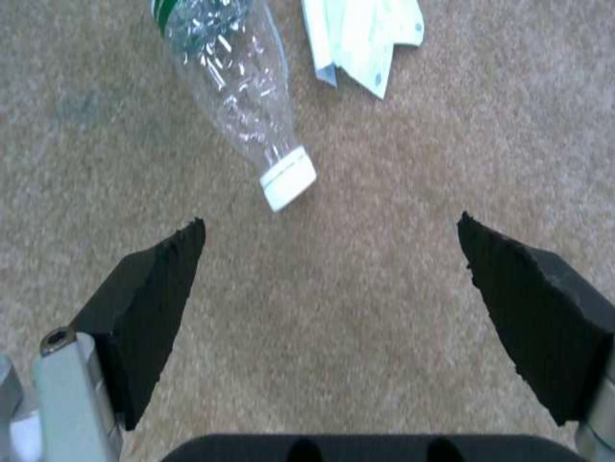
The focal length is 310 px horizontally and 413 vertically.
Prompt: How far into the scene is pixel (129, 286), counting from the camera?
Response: 8.3 cm

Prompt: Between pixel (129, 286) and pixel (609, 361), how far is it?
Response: 11.7 cm

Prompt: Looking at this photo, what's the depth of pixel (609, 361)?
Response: 6.9 cm

